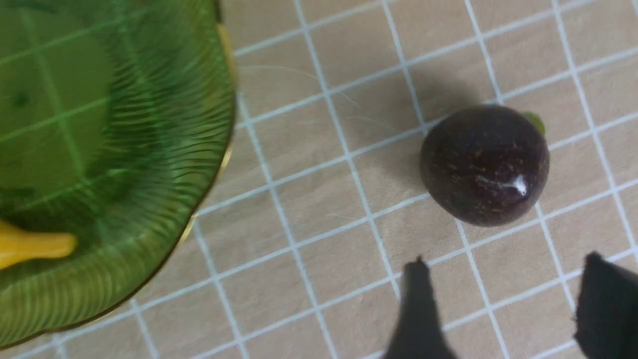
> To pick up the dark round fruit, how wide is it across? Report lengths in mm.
66 mm
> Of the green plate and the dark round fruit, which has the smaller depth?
the dark round fruit
